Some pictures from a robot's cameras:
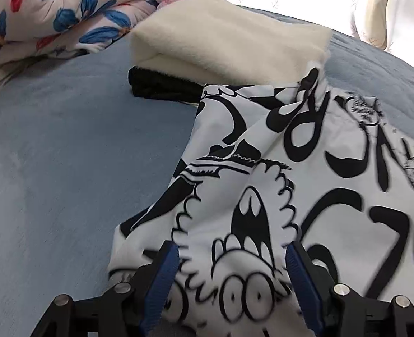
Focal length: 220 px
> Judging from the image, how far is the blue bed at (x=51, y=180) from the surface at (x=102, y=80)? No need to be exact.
About 0.21 metres
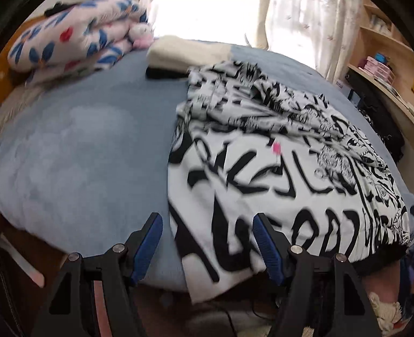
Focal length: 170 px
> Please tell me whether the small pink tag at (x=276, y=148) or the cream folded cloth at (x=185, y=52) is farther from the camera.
The cream folded cloth
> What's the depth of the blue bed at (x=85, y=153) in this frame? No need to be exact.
About 0.21 metres
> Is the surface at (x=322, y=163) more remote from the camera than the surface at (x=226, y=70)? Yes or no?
No
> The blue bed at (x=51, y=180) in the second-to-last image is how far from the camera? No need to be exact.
About 0.17 metres
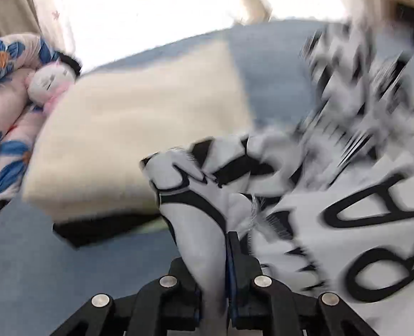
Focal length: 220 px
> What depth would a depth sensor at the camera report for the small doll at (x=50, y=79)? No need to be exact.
About 0.46 metres
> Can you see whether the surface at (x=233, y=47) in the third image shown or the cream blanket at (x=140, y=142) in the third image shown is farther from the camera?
The surface at (x=233, y=47) in the third image shown
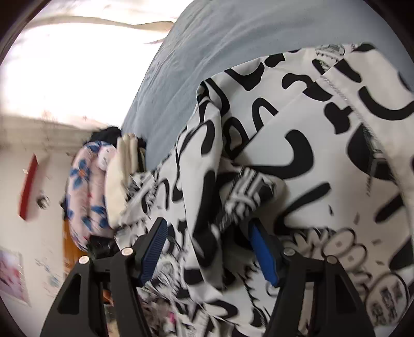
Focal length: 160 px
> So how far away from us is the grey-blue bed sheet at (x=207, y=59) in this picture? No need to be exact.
About 0.27 metres
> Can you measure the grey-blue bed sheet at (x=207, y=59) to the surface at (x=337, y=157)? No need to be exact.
About 0.31 metres
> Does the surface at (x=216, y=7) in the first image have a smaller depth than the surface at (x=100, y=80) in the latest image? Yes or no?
Yes
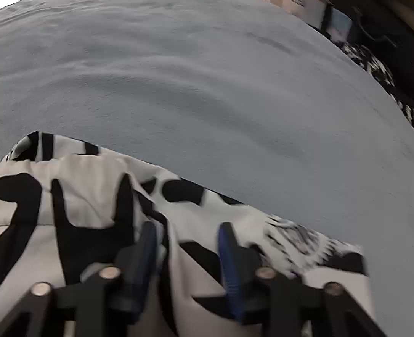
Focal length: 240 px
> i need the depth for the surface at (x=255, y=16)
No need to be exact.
About 0.38 metres
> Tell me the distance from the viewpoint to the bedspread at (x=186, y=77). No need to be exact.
About 0.22 metres
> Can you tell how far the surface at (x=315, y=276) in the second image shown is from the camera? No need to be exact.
About 0.05 metres
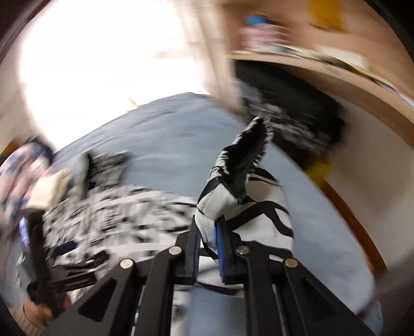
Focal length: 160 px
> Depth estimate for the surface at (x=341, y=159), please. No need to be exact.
About 0.60 metres
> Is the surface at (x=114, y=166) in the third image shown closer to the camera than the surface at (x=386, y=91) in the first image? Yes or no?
Yes
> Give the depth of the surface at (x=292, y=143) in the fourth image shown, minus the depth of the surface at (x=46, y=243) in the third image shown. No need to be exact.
-0.10 metres
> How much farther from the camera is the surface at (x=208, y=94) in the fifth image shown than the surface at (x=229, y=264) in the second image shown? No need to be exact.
0.08 metres
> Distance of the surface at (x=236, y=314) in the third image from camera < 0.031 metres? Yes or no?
No
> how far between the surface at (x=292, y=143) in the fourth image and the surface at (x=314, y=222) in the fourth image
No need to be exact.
About 0.07 metres
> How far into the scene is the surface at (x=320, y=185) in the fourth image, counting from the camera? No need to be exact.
About 0.10 metres
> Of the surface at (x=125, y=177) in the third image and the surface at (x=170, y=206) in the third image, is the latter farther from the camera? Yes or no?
No
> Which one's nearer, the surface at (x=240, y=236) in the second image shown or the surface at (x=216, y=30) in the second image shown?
The surface at (x=240, y=236) in the second image shown
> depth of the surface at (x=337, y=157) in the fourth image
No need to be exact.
About 0.09 metres
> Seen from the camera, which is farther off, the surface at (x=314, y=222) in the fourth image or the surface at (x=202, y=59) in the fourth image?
The surface at (x=202, y=59) in the fourth image
